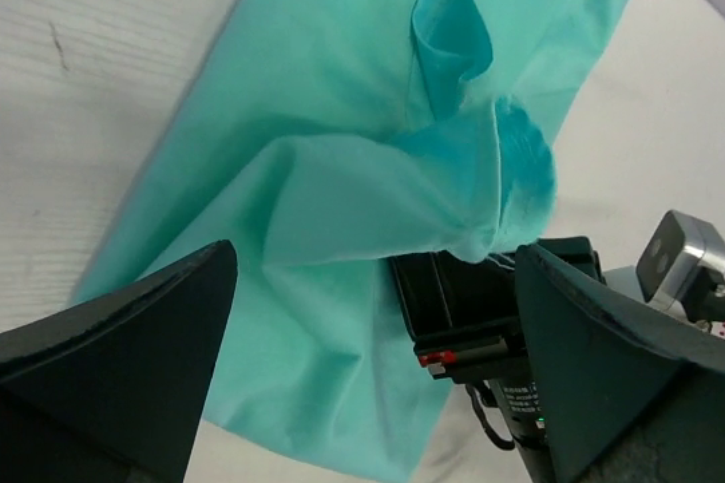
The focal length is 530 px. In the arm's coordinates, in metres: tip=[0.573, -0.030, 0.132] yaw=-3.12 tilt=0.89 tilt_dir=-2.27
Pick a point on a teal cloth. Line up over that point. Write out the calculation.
Teal cloth: pixel (426, 15)
Where the gripper would land: (223, 173)
Gap right in the picture: about 0.114 m
Gap up in the picture: about 0.073 m
Picture right, in the arm's axes = (cos(yaw), sin(yaw)) = (cos(-3.12), sin(-3.12)) = (-1.000, -0.022)
Picture up, in the arm's axes = (-sin(yaw), cos(yaw)) = (0.022, -1.000)
Move = gap right * picture right + gap up * picture up = 0.114 * (-1.000, -0.022) + 0.073 * (0.022, -1.000) = (-0.112, -0.076) m
Target = tip + move = (0.573, -0.030) + (-0.112, -0.076) = (0.461, -0.106) m
Distance to move = sqrt((-0.112)^2 + (-0.076)^2) = 0.135 m
Lined up to begin with (within 0.02 m)? 0.135 >= 0.02, so no
